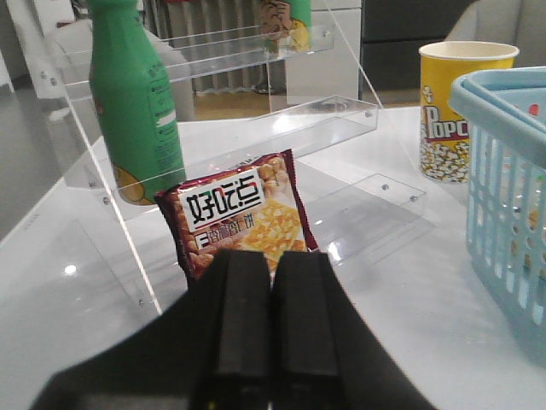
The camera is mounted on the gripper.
[request] If I'm looking through this camera, how far away is the green bottle at x=135, y=102? Report lengths in inches.
[reply] 13.6 inches
[request] the depth at pixel x=489, y=190? Report lengths in inches.
[reply] 14.4 inches
[request] Ranking pixel x=212, y=299 and the yellow popcorn cup at x=439, y=91 by distance from the camera, which comes out farther?
[reply] the yellow popcorn cup at x=439, y=91
[request] Looking at this photo, what's the depth of pixel x=437, y=90? Report lengths in inches.
[reply] 21.9 inches
[request] is pixel x=161, y=342 further away than 1 inch from cam
[reply] yep
